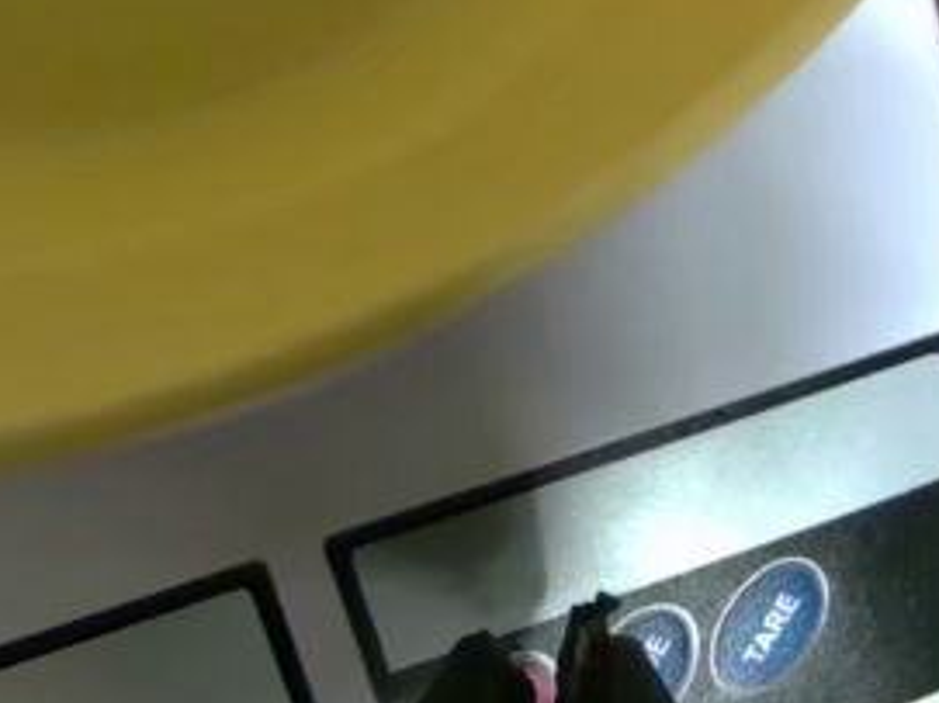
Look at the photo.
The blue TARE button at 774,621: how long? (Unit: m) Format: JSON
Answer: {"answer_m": 0.015}
